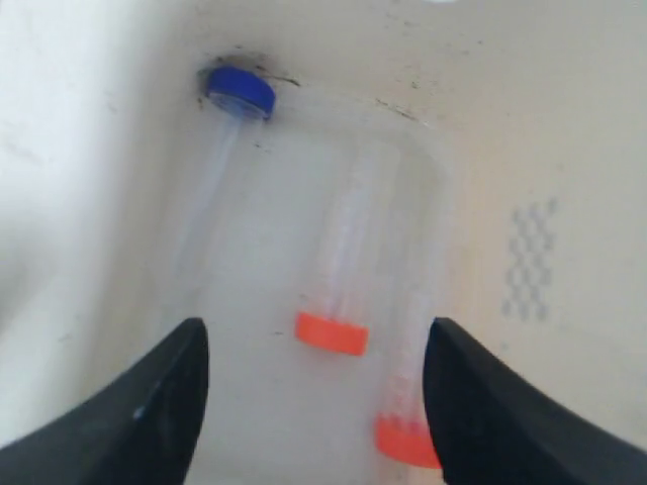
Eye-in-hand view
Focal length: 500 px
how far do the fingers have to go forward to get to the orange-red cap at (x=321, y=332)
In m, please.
Still 0.112 meters.
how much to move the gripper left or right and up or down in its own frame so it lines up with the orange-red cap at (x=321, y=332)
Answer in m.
It's 0.002 meters right and 0.067 meters down.
